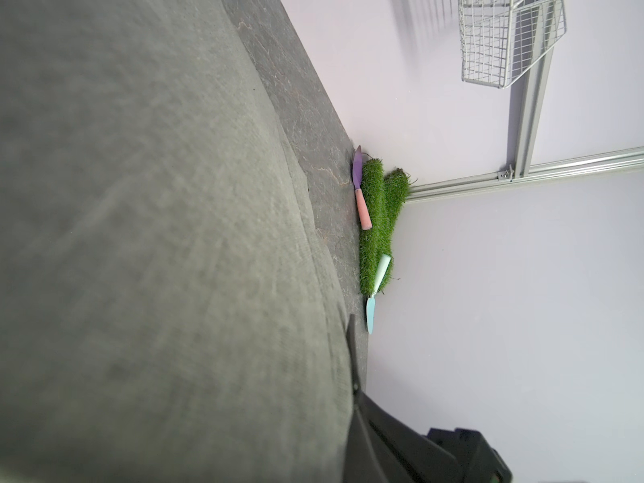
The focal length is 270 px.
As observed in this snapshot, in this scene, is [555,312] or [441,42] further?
[555,312]

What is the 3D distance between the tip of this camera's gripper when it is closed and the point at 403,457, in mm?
73

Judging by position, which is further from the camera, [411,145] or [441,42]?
[411,145]

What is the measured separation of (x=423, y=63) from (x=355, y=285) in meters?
0.469

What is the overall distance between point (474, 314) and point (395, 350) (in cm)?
22.2

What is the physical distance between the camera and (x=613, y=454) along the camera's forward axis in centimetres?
54.4

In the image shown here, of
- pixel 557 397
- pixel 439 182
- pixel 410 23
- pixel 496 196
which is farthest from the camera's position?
pixel 439 182

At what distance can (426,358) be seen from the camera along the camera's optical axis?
2.400ft

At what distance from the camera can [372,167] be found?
729 mm

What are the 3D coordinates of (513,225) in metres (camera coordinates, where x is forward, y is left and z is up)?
(0.759, -0.513, 0.042)

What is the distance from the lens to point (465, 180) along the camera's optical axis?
831mm

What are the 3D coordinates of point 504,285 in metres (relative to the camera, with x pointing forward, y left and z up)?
(0.719, -0.462, -0.105)

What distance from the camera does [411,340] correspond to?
762 millimetres

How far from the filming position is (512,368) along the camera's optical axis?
0.654m

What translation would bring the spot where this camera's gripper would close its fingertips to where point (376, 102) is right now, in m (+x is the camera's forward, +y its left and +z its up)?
(0.539, -0.131, 0.353)

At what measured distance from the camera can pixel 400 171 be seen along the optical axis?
838 mm

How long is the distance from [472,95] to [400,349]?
608 mm

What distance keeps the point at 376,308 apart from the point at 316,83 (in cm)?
59.4

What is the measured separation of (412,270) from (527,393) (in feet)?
1.175

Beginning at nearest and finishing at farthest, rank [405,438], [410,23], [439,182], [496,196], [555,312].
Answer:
1. [405,438]
2. [410,23]
3. [555,312]
4. [496,196]
5. [439,182]

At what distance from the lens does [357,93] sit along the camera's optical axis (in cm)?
61.8

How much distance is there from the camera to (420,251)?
0.839 metres

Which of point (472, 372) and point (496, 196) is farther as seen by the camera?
point (496, 196)

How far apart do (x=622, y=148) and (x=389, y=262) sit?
0.591 meters

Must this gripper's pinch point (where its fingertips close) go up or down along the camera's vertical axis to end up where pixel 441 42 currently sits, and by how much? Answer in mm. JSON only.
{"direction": "up", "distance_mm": 398}

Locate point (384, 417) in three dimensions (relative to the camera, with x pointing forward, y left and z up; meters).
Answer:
(0.138, -0.031, -0.082)

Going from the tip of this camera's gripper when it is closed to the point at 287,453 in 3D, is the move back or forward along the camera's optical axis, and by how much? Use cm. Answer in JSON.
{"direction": "back", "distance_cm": 3.4}
